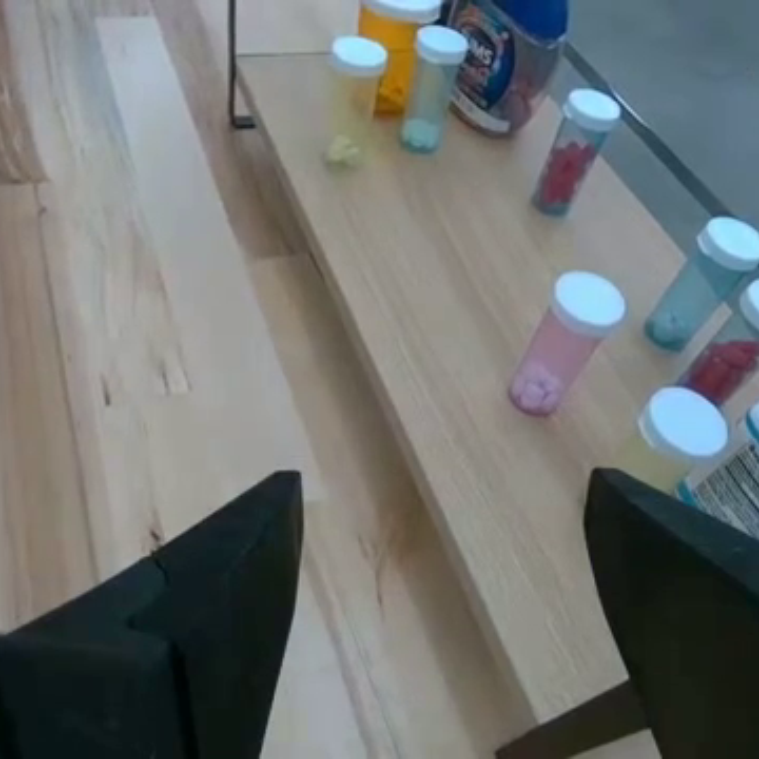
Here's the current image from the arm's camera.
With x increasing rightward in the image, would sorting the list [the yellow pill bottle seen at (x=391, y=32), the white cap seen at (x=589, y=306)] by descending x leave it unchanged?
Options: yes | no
no
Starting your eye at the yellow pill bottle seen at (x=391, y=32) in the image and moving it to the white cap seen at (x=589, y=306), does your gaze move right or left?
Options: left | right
right
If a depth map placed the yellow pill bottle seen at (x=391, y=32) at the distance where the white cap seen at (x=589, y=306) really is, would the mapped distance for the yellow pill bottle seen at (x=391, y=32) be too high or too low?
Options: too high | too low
too low
